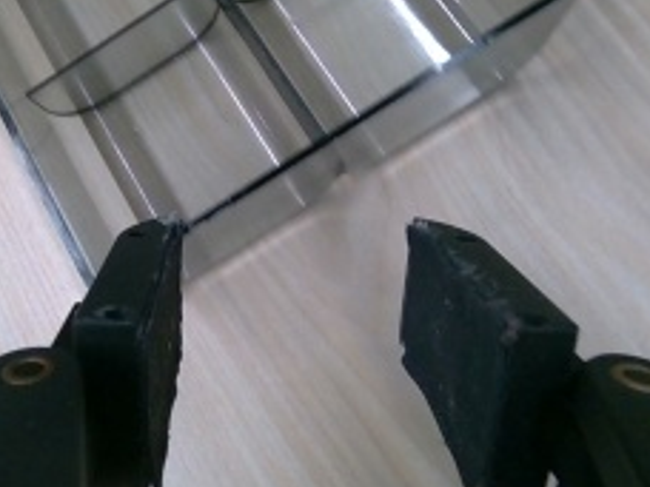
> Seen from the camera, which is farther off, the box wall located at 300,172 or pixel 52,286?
Pixel 52,286.
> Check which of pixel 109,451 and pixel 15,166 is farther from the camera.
Pixel 15,166.
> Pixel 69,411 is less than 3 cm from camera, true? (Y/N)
N.
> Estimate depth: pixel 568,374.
Roughly 7.5 cm.
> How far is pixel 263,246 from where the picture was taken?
Roughly 17.4 cm.
